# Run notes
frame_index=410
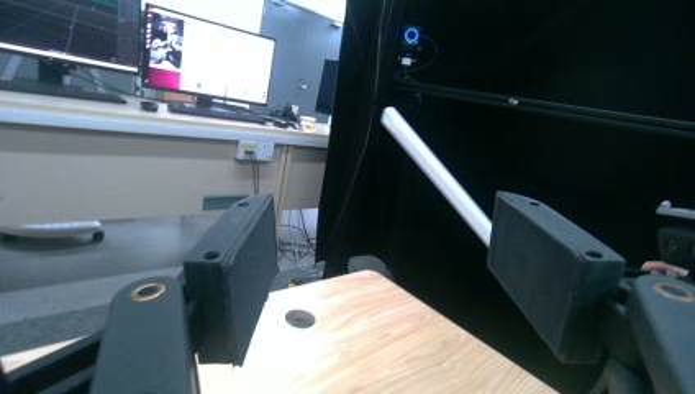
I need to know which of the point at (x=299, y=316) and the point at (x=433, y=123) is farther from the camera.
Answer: The point at (x=433, y=123)
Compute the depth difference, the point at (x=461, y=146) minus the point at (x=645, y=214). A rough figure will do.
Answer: 0.4m
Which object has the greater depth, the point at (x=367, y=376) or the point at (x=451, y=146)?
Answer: The point at (x=451, y=146)
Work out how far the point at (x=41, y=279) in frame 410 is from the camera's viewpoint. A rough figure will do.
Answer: 1.4m
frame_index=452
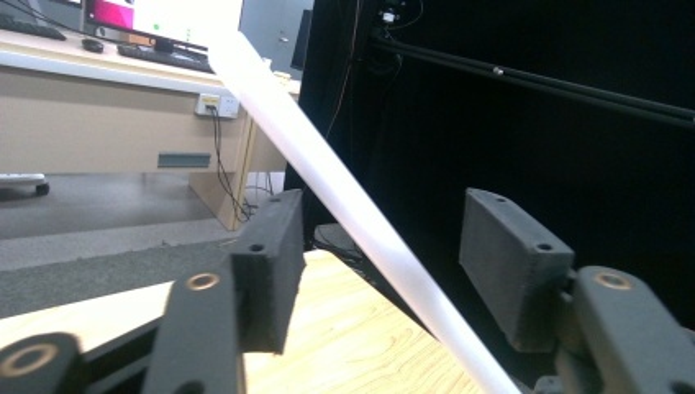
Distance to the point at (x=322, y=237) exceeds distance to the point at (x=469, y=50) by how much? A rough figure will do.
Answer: 0.5m
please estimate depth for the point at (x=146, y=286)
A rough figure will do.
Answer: 1.3m
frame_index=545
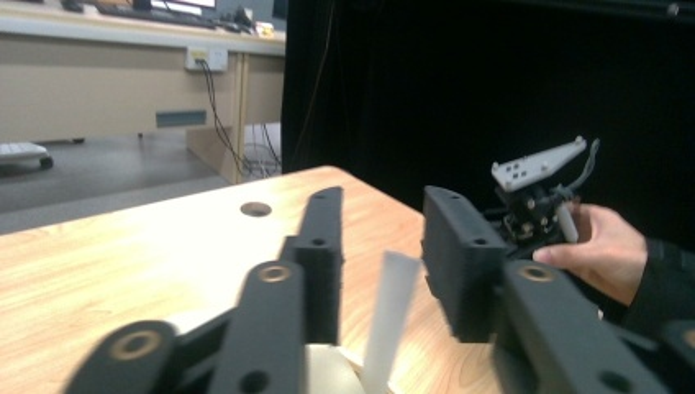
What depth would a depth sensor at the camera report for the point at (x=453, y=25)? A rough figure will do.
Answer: 1.2m
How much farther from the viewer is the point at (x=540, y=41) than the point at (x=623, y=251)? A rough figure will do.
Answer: 0.7m
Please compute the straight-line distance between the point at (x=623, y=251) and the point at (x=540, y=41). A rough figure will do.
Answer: 1.0m
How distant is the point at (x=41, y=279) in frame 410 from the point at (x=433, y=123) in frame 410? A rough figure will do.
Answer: 1.7m
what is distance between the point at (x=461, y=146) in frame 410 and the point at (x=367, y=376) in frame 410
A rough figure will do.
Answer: 1.1m
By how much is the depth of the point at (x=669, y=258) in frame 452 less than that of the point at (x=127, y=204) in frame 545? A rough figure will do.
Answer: 0.7m
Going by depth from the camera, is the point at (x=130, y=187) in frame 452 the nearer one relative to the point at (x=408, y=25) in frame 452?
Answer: Nope
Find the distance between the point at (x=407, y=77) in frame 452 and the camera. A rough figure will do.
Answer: 1.4m
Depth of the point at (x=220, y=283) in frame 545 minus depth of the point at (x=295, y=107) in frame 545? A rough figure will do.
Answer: -1.2m
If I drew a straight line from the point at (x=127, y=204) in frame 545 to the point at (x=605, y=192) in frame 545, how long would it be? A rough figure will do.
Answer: 1.8m
